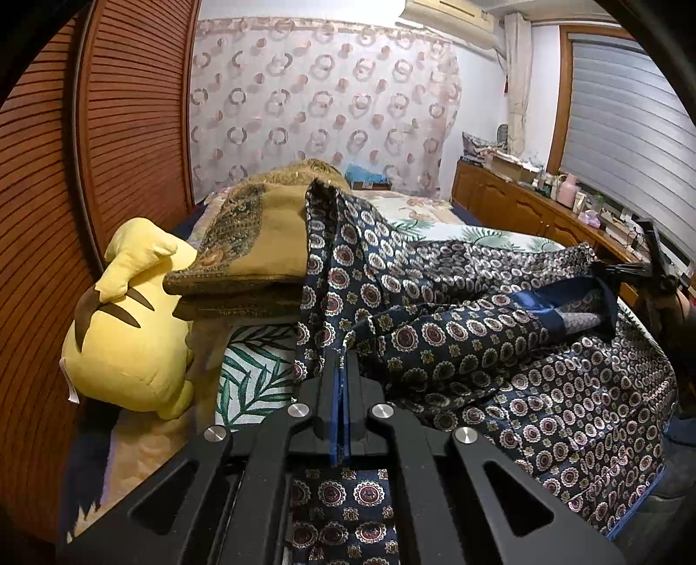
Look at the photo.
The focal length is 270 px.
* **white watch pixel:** No white watch in this image
